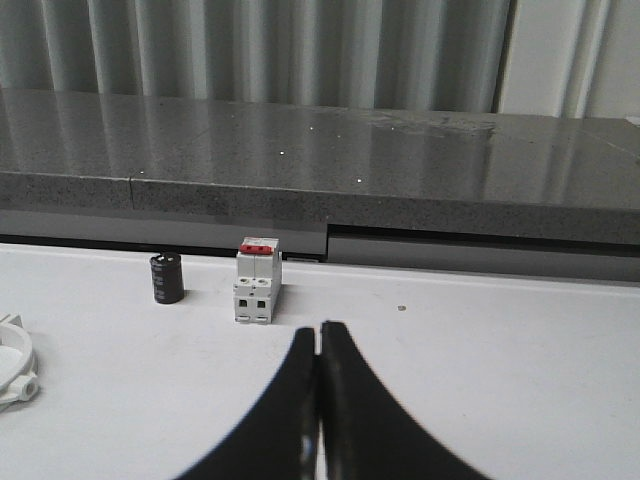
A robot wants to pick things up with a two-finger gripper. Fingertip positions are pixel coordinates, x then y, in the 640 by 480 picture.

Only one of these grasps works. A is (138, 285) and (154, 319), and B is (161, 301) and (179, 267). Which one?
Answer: B

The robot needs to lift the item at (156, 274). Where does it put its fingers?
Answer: [[128, 287], [205, 280]]

